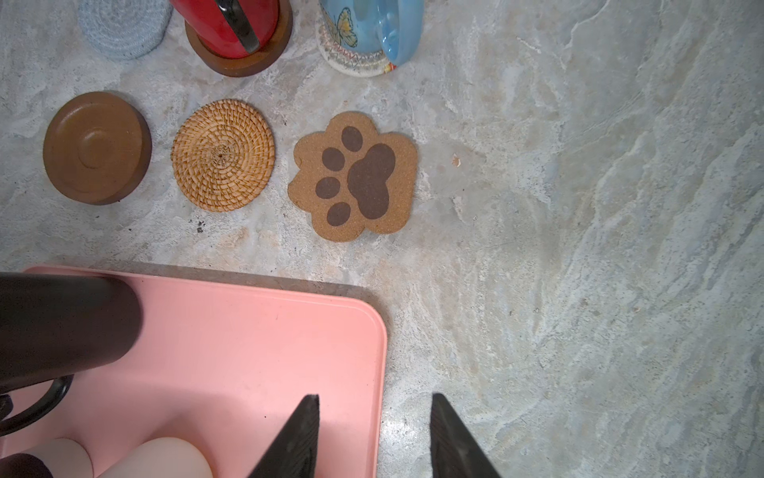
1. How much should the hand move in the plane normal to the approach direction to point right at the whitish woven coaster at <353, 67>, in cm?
Shift 1.1 cm left and 12.5 cm up.
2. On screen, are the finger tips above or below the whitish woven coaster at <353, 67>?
In the image, the finger tips are below the whitish woven coaster at <353, 67>.
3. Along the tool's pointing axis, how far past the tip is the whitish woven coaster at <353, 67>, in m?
0.252 m.
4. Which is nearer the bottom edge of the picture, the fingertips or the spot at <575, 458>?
The spot at <575, 458> is closer to the bottom edge than the fingertips.
